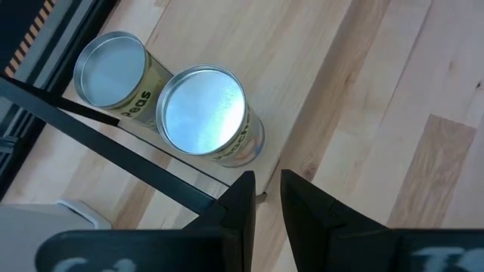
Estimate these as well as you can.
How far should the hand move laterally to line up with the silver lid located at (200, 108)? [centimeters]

left by 4.2 centimeters

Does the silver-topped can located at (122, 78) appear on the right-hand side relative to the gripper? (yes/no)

no

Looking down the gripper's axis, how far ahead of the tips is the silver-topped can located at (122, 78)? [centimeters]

10.5 centimeters

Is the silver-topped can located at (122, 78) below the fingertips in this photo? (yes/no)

no

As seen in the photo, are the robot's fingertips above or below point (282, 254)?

above

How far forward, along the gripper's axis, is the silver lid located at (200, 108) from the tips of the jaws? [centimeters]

7.8 centimeters

